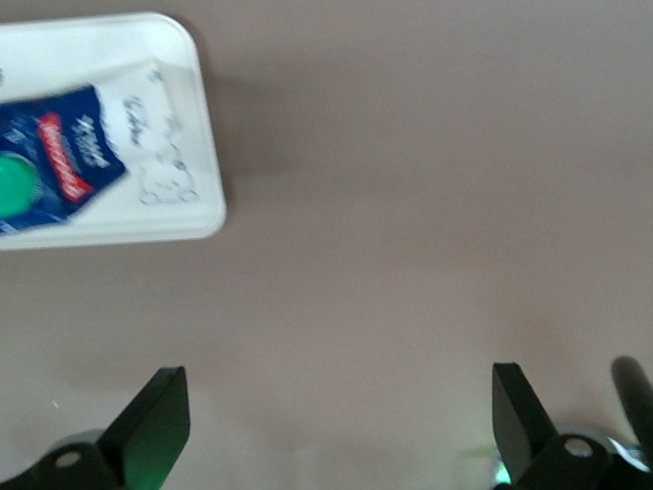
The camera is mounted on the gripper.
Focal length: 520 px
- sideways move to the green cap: 20 centimetres to the left
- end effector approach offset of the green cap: 14 centimetres
